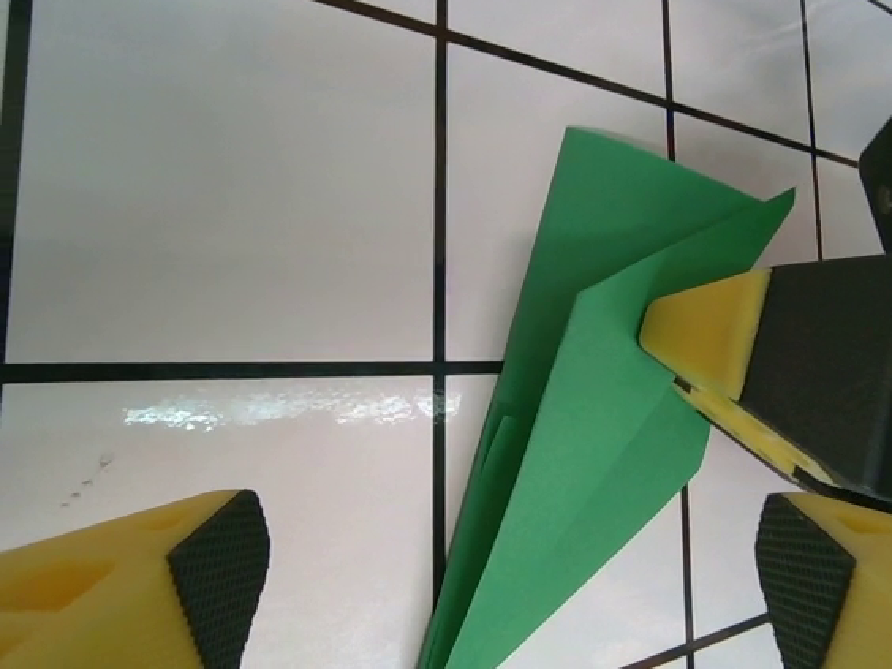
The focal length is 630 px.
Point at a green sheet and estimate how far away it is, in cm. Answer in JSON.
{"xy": [592, 440], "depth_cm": 17.9}
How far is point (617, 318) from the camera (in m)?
0.184
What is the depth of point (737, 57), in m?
0.271
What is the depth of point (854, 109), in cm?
32.4
